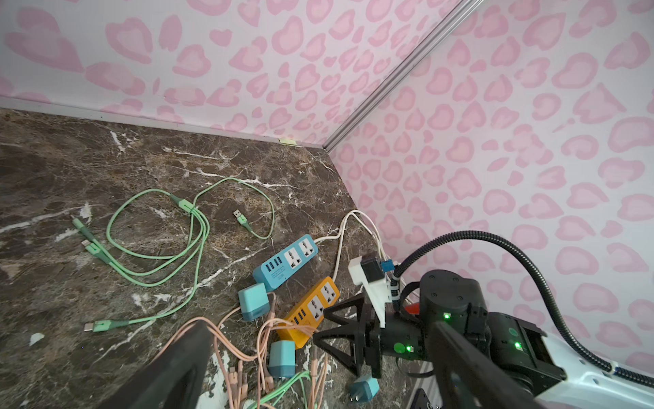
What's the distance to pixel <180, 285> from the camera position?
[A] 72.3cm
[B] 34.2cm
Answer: [B] 34.2cm
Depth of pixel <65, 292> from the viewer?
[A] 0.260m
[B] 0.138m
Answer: [A] 0.260m
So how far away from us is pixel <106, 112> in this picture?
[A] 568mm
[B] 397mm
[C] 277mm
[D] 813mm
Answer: [B] 397mm
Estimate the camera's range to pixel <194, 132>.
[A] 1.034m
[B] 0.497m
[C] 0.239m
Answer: [B] 0.497m
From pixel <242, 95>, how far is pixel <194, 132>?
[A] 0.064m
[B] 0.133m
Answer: [B] 0.133m
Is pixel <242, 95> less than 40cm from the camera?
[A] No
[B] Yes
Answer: [A] No
